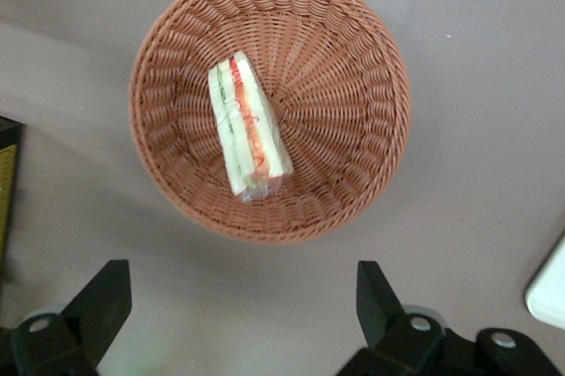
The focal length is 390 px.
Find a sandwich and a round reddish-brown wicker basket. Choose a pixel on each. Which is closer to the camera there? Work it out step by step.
Sandwich: pixel (245, 130), depth ≈ 36.7 cm
Round reddish-brown wicker basket: pixel (353, 48), depth ≈ 41.5 cm
Compare the depths: 36.7 < 41.5
Closer: sandwich
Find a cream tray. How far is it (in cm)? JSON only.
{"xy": [564, 291], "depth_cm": 49.2}
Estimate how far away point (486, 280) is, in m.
0.500
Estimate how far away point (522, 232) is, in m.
0.479
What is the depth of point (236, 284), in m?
0.523
